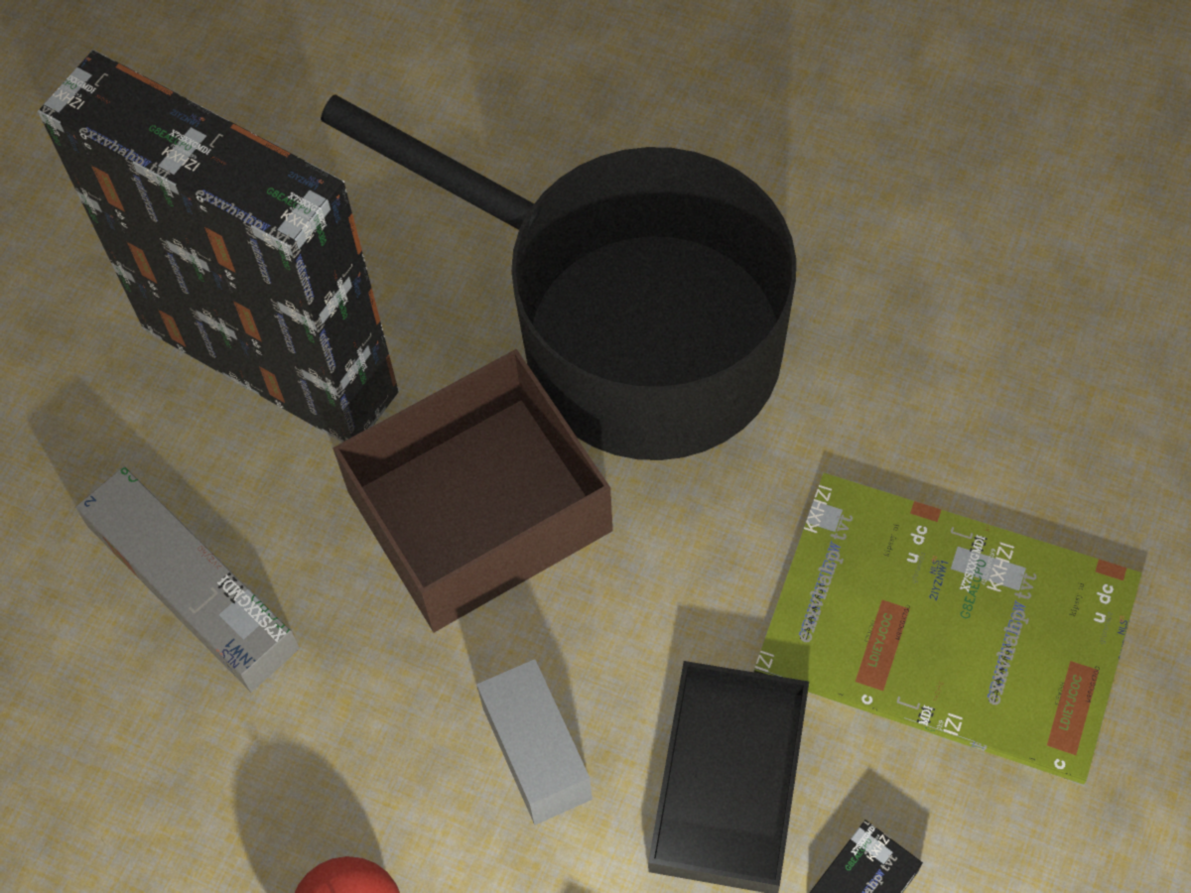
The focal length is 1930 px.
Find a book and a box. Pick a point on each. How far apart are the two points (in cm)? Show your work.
Book: pixel (952, 626), depth ≈ 133.7 cm
Box: pixel (188, 578), depth ≈ 134.1 cm
Gap across the image ≈ 53.2 cm
Depth gap = 134.1 − 133.7 = 0.4 cm
Total distance = √(gap across the image² + depth gap²) = √(53.2² + 0.4²) = 53.2 cm
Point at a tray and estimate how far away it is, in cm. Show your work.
Pixel: (729, 778)
Edges: (665, 766), (793, 788)
Size in pixels = √((793 − 665)² + (788 − 766)²) = 130 px
Physical size ≈ 8.7 cm
Distance from the camera = focal length × physical size / size in pixels = 1930 × 8.7 / 130 = 129.2 cm
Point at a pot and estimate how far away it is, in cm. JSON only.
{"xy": [634, 288], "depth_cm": 147.2}
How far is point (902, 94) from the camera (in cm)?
154.9
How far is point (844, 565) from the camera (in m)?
1.360
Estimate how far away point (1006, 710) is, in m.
1.309
